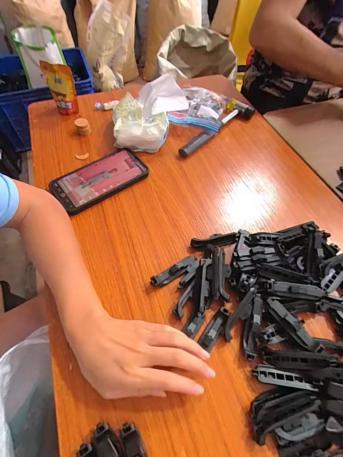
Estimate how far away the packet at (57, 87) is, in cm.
52.6
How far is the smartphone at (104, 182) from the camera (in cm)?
43.7
